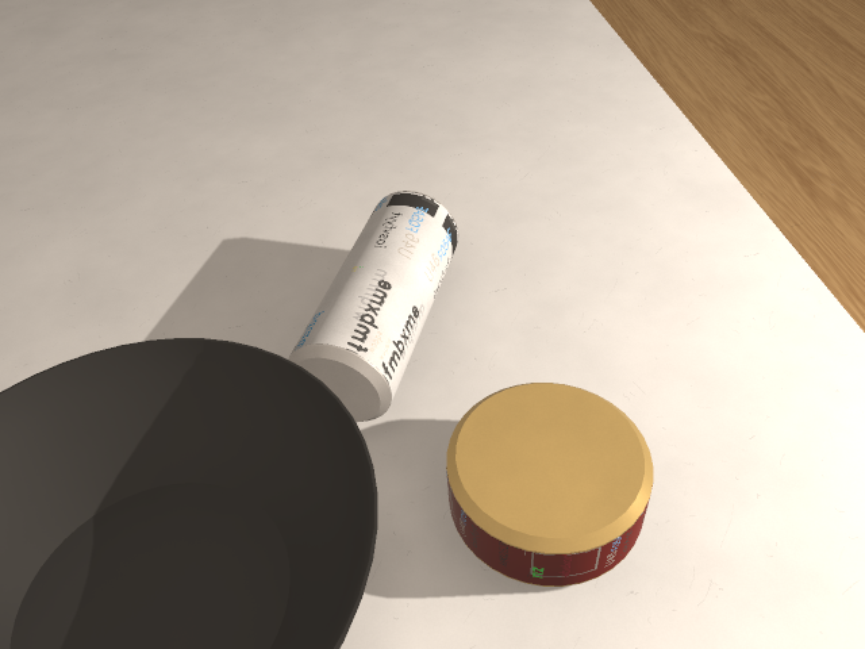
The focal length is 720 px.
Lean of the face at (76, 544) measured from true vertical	90°
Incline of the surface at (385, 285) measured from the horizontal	24°
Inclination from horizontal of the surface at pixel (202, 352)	72°
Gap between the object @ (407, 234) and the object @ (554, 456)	0.04m
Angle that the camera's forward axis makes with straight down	46°
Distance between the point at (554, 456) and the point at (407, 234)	0.15m
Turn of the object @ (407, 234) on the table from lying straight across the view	74°
